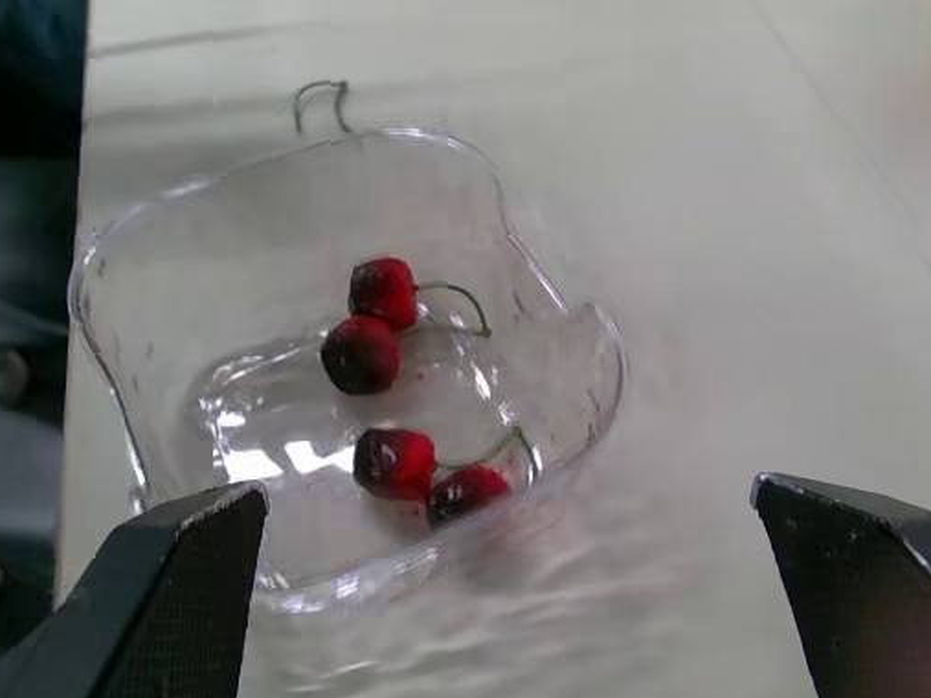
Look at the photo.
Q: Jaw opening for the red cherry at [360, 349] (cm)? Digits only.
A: 3.0
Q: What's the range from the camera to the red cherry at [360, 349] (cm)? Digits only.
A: 27.9
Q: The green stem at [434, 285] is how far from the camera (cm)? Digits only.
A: 31.8
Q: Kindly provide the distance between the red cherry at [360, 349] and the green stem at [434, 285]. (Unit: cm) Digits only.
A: 5.8
